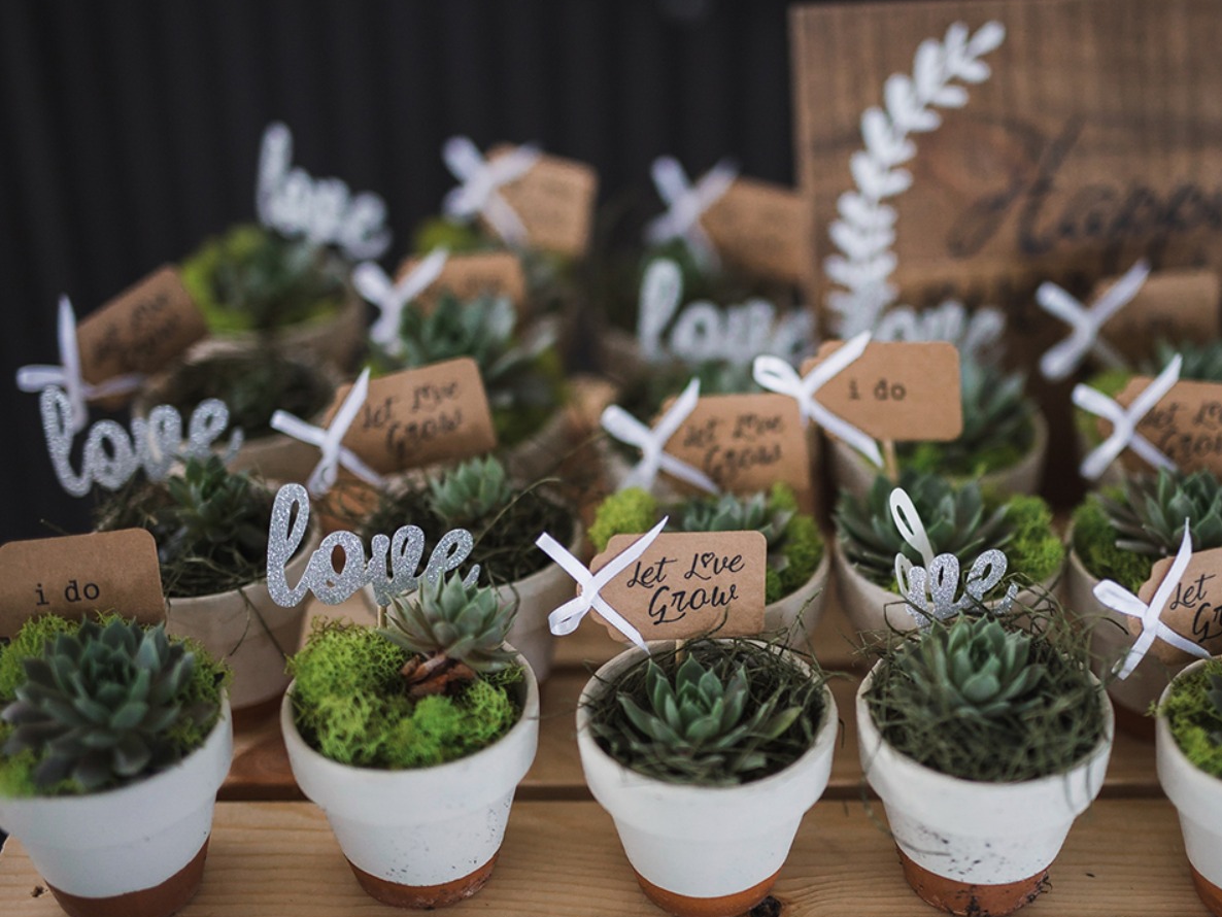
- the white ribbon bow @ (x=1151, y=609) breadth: 3.5 cm
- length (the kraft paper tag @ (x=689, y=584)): 4.5 cm
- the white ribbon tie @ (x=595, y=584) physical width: 4.1 cm
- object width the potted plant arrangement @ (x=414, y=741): 6.5 cm
